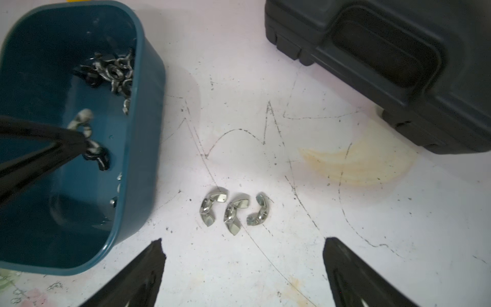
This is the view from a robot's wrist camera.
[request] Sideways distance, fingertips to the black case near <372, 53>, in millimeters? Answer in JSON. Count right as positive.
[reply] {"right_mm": 133}
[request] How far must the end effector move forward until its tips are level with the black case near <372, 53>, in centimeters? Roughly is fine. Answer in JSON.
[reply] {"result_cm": 14}
